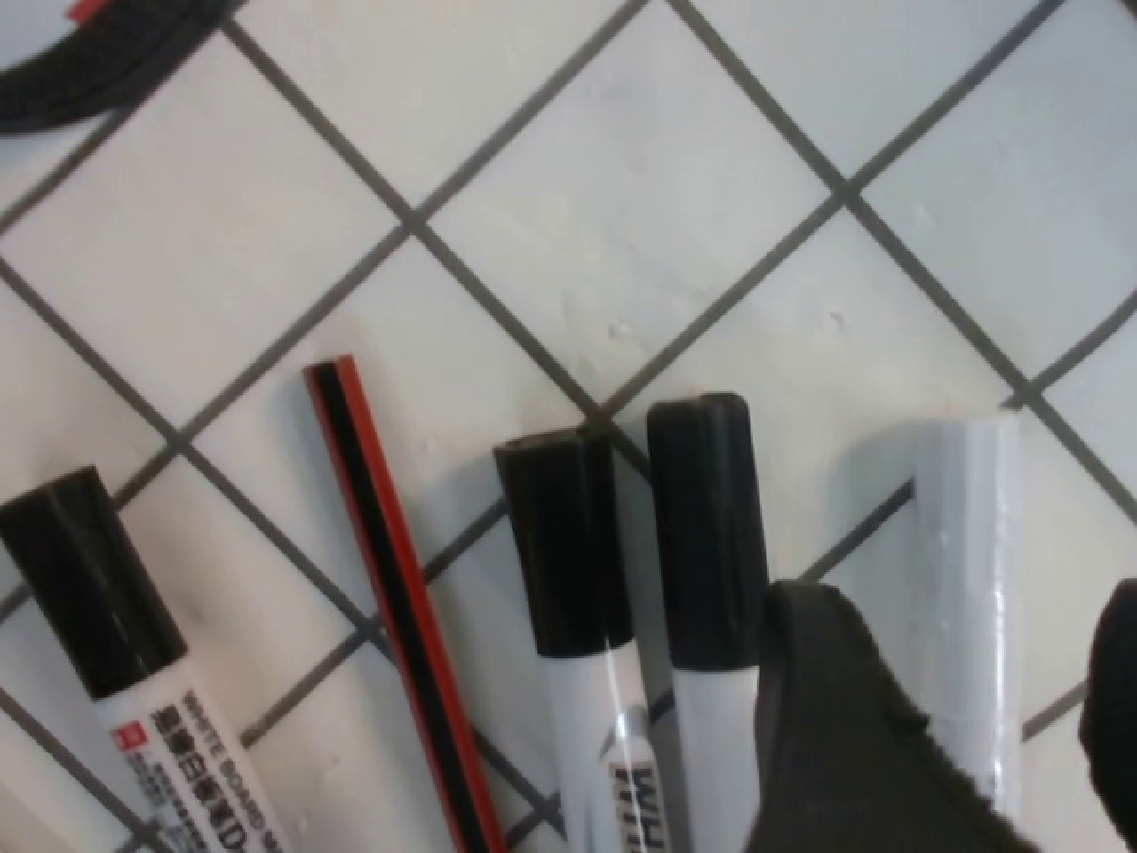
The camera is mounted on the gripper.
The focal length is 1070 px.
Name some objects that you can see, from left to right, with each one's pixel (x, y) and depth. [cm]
whiteboard marker: [66, 537], 14.8 cm
black curved strap: [125, 48], 14.7 cm
red and black pencil: [334, 386], 15.1 cm
whiteboard marker: [558, 487], 14.5 cm
whiteboard marker: [715, 571], 14.5 cm
white cylindrical stick: [967, 596], 14.9 cm

